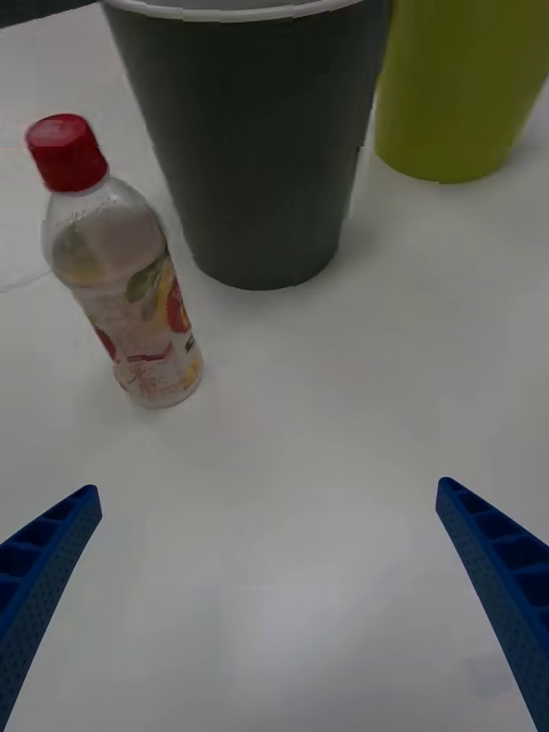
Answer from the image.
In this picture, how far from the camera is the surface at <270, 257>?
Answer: 0.38 m, roughly.
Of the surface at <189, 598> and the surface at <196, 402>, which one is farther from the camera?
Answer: The surface at <196, 402> is the farther one.
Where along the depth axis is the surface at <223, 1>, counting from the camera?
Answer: That's 0.37 m.
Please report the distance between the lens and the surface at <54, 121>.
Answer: I'd say 0.21 m.
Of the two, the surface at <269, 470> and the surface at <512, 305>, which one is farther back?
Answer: I'd go with the surface at <512, 305>.
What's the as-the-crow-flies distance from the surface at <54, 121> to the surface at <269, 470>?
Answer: approx 0.24 m
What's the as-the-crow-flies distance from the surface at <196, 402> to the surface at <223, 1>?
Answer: Roughly 0.33 m.
